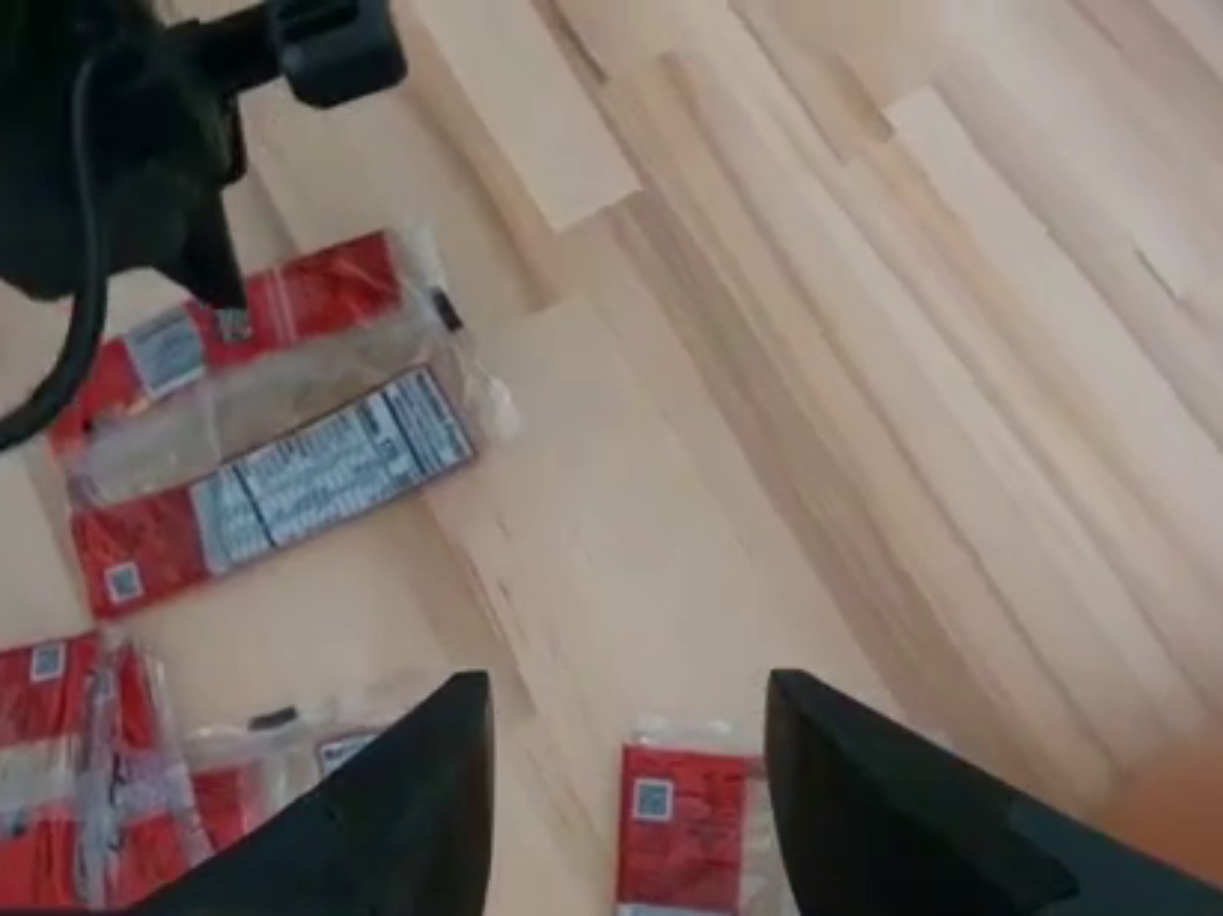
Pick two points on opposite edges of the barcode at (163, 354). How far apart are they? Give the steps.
Real size: about 2.9 cm
Endpoints: (134, 369), (198, 337)
Size in the image = sqrt((198 - 134)^2 + (369 - 337)^2) = 72 px
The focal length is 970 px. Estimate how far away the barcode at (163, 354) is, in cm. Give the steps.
Distance = focal length * real size / size in the image = 970 * 2.9 / 72 = 39.1 cm
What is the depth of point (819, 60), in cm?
39.2
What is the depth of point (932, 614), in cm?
33.7
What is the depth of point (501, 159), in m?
0.397
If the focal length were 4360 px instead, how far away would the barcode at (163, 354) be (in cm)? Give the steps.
Distance = focal length * real size / size in the image = 4360 * 2.9 / 72 = 175.6 cm
